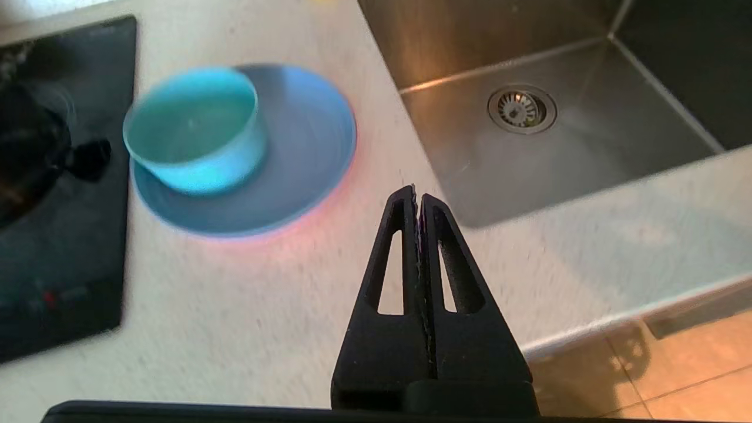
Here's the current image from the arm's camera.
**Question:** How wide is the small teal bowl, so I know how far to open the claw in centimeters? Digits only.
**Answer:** 11

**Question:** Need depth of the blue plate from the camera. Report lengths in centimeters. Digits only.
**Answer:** 39

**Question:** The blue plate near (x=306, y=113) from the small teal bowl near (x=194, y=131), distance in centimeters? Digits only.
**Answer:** 11

